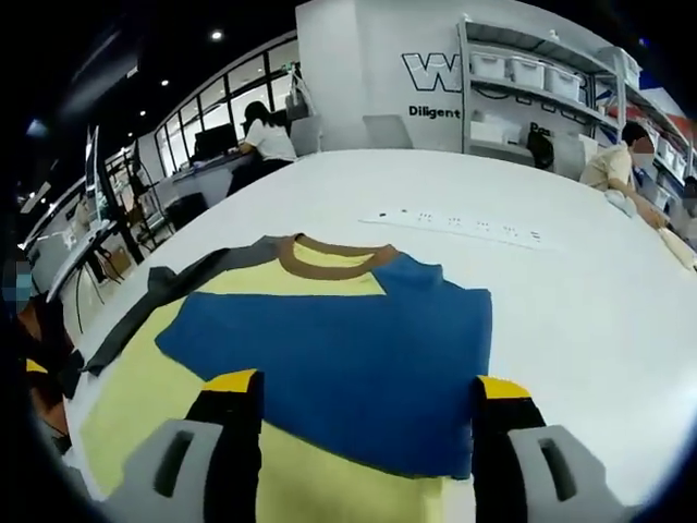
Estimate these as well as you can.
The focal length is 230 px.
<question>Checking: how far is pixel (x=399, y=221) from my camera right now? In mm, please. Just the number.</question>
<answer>302</answer>
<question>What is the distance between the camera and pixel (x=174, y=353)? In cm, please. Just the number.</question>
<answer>15.6</answer>
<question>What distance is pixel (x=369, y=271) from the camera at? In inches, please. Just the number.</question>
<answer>8.6</answer>
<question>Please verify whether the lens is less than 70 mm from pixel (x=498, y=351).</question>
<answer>Nope.</answer>
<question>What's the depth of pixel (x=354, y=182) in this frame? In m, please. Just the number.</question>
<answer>0.461</answer>
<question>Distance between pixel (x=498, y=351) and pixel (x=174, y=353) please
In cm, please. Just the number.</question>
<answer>28.0</answer>
